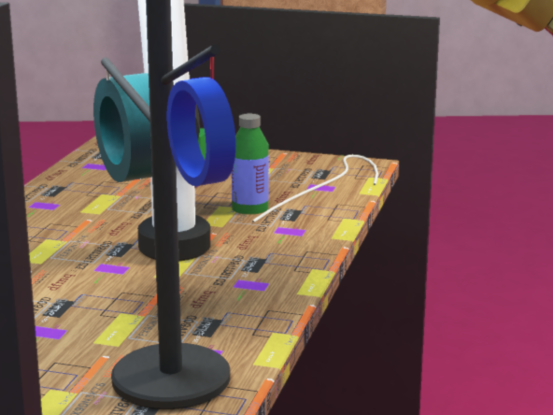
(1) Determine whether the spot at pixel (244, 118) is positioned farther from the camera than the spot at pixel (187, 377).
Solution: Yes
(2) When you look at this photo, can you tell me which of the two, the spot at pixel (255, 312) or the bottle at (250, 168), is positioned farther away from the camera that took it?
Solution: The bottle at (250, 168) sits farther back.
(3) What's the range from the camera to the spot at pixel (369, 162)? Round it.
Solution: That's 1.9 meters.
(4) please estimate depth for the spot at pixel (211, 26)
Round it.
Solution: The depth is 2.3 meters.
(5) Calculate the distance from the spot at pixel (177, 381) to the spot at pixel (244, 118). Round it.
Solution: Looks like 0.6 meters.
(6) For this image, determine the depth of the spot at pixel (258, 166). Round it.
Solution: Roughly 1.7 meters.
